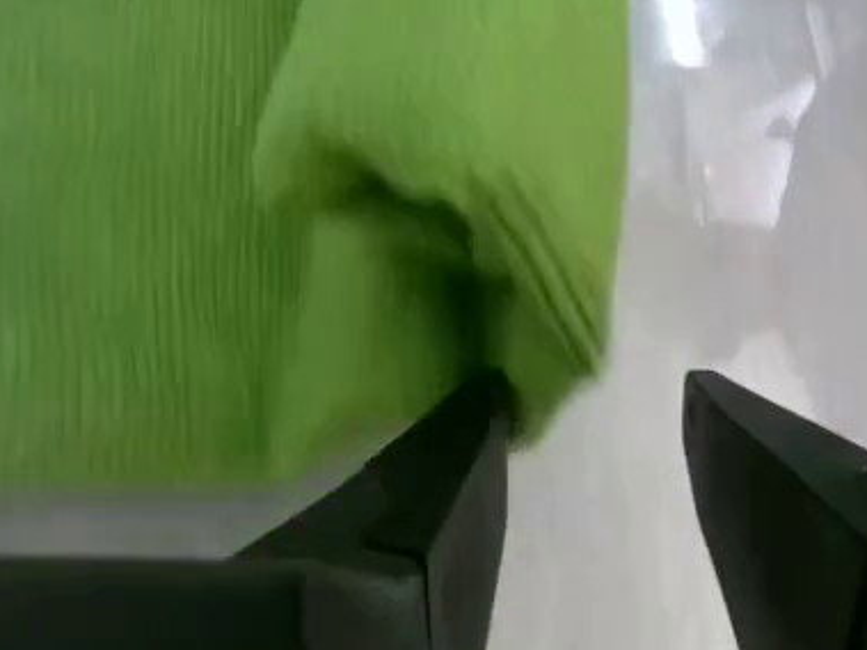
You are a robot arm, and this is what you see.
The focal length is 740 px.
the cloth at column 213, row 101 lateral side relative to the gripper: left
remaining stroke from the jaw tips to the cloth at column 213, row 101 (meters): 0.010
